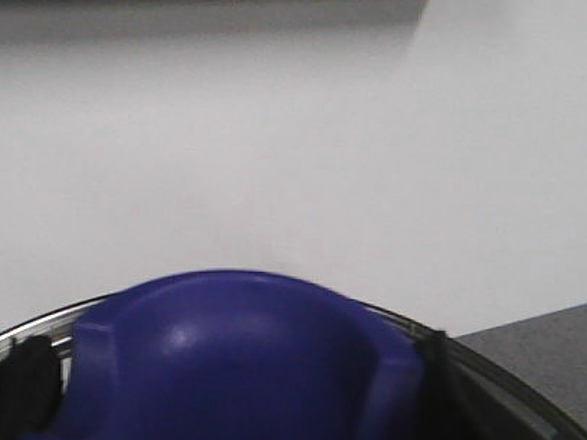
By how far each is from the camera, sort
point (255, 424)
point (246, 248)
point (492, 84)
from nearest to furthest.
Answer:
point (255, 424) < point (246, 248) < point (492, 84)

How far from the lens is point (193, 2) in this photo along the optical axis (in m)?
0.383

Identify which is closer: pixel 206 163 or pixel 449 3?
pixel 206 163

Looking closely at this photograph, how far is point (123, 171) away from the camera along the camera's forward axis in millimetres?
400

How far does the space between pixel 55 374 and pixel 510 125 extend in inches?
18.82

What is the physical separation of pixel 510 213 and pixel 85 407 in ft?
1.666

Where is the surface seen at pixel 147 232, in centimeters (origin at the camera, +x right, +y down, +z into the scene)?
(-8.8, 0.8, 42.3)

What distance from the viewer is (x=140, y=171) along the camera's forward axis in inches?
15.95

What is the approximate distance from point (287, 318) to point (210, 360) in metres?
0.015

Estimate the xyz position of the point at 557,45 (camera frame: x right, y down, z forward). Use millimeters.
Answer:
(187, -125, 522)

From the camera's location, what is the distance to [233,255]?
1.507 feet

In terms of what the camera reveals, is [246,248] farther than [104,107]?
Yes

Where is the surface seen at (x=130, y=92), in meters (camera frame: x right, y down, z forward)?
(-0.090, -0.071, 0.384)

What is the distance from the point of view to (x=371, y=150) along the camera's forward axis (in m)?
0.480

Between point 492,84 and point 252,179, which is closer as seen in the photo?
point 252,179

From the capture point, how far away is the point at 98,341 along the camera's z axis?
107 mm

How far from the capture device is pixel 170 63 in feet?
1.278

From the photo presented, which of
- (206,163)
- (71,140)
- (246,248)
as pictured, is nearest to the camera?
(71,140)

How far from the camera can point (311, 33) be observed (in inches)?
16.73

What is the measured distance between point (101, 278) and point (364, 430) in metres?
0.338

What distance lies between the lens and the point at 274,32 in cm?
41.3

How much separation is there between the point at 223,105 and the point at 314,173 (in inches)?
3.27

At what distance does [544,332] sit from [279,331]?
530 mm
